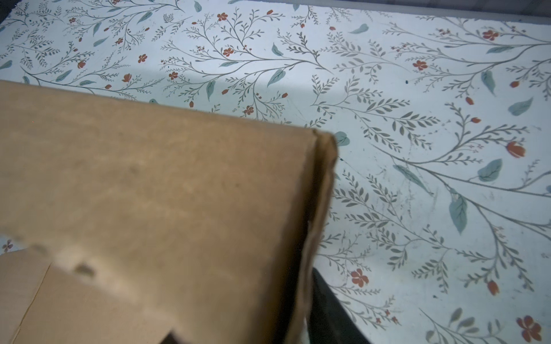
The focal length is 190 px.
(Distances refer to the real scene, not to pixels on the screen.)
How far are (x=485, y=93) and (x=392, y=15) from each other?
14.9 cm

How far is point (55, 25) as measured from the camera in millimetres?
381

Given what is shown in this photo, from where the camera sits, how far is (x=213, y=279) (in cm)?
9.2

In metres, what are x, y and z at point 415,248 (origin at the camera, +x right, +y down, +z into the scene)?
(0.141, 0.071, 0.181)

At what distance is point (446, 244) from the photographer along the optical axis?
7.03 inches

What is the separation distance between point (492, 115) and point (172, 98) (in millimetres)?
389

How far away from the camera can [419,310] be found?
0.547ft

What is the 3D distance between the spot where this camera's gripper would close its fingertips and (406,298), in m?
0.158

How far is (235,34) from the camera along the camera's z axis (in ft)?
0.994

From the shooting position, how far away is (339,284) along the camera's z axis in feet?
0.594

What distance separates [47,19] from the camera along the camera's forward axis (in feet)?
1.283

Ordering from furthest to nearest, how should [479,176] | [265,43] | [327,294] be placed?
[265,43]
[479,176]
[327,294]

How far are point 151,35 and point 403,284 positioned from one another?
18.59 inches

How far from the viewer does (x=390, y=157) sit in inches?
8.30

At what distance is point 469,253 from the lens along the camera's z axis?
0.174 metres

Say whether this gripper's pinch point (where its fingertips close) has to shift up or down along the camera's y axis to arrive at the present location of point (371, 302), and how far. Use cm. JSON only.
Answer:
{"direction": "down", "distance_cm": 6.3}

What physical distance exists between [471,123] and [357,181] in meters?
0.138

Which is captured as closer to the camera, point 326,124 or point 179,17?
point 326,124

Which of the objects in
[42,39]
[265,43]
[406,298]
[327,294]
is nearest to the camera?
[327,294]

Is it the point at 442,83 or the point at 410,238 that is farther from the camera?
the point at 442,83

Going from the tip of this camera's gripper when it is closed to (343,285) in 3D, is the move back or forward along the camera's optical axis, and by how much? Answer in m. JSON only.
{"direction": "forward", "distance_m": 0.086}

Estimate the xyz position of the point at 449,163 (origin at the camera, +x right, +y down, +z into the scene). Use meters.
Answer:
(0.191, -0.004, 0.200)

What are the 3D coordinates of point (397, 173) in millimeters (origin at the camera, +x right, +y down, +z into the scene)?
(140, 6, 204)

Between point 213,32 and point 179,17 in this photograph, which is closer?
point 213,32

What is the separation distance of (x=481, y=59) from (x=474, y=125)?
0.088m

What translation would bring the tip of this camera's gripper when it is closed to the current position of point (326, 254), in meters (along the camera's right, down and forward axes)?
(0.061, 0.030, 0.096)

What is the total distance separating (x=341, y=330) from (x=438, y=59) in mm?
314
